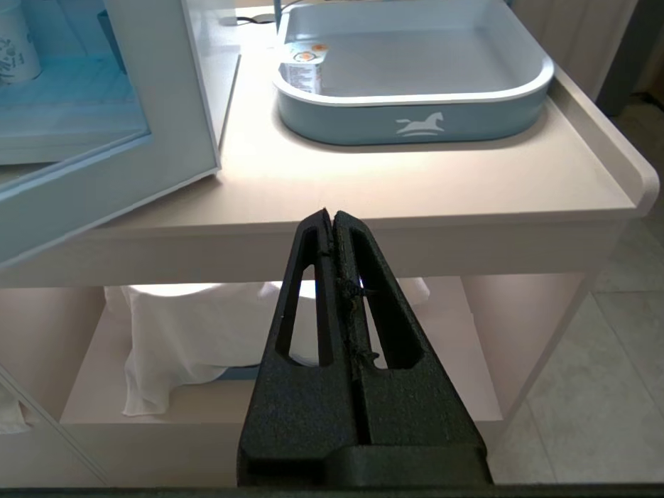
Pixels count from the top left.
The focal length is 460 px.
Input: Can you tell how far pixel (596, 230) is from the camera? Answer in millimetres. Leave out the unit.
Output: 522
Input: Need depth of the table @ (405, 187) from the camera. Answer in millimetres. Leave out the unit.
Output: 520
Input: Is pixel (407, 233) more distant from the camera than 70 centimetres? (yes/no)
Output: No.
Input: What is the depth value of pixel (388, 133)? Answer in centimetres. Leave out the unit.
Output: 56.7
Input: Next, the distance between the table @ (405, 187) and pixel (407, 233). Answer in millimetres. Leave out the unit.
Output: 56
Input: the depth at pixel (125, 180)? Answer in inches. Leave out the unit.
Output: 18.5
